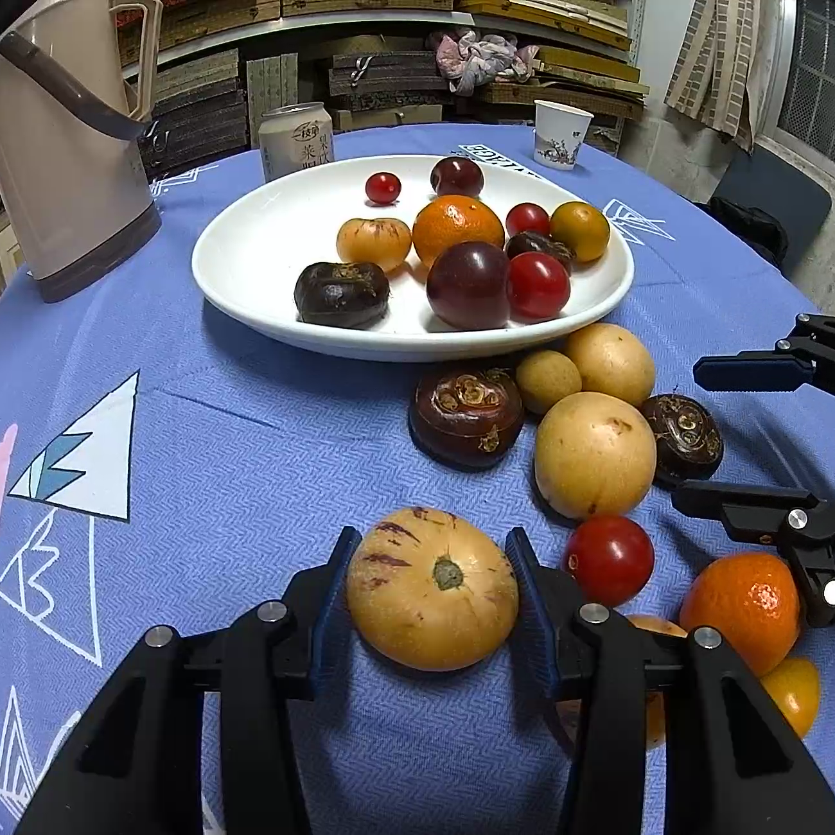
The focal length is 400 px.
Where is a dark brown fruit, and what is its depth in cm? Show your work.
Pixel: (463, 415)
Edge pixels: (409, 421), (523, 417)
Apparent size = √((523 − 409)² + (421 − 417)²) = 114 px
Actual size ≈ 4.1 cm
Depth = focal length × actual size / apparent size = 400 × 4.1 / 114 = 14.4 cm
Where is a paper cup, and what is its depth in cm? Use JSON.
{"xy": [562, 126], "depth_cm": 33.5}
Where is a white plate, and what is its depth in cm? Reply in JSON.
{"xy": [252, 253], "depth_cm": 20.8}
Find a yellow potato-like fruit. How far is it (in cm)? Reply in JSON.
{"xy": [595, 459], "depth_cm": 11.4}
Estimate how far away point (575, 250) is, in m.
0.200
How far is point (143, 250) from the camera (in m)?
0.258
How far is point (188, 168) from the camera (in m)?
0.850
